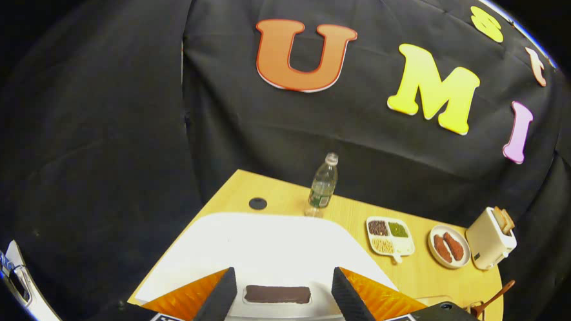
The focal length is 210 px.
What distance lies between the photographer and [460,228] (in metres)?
0.53

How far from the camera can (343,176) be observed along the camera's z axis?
2.320ft

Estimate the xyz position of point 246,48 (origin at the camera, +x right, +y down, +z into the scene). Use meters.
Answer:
(-0.133, -0.436, 0.588)

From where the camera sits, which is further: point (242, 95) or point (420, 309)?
point (242, 95)

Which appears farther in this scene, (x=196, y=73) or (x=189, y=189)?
(x=189, y=189)

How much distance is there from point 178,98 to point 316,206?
0.61 meters

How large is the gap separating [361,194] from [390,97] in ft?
1.36

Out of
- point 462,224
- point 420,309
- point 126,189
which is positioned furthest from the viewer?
point 462,224

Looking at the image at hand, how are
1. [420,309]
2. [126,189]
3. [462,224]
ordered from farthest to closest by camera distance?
[462,224] > [126,189] > [420,309]

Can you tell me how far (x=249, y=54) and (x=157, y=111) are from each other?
369 mm

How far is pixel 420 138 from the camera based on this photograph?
59.1cm

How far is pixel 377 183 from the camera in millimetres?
694

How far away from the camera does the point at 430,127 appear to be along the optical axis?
22.40 inches

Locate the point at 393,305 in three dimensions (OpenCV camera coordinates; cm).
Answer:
(6.0, 8.8, 7.3)

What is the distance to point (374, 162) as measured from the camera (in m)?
0.66

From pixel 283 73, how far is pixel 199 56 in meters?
0.31

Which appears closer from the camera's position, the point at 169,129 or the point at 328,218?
the point at 328,218

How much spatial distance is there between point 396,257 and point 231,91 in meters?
0.76

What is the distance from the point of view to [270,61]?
23.75 inches

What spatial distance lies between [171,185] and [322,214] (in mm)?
573

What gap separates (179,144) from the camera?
0.69m

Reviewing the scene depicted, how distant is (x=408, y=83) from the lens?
0.53 m

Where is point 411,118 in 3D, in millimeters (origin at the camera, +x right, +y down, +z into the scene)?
(411, -173, 575)
